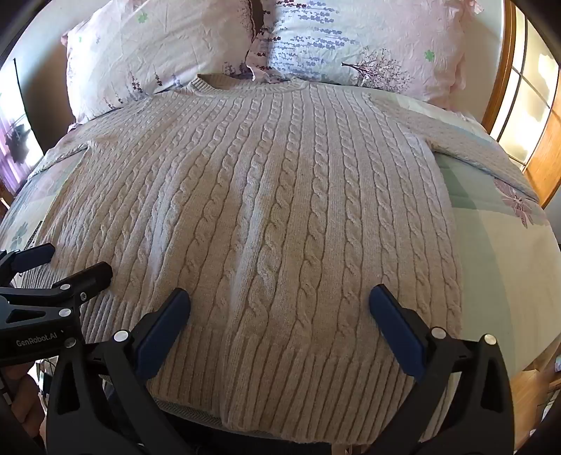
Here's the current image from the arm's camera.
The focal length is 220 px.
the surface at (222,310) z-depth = 9.7 centimeters
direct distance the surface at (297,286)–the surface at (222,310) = 3.8 centimeters
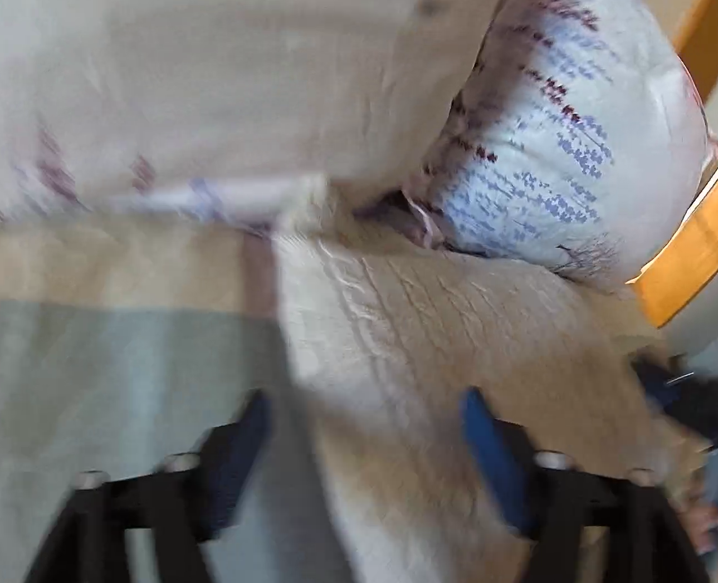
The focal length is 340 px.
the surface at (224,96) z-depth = 14.8 centimeters
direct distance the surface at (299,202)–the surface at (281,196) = 1.3 centimeters
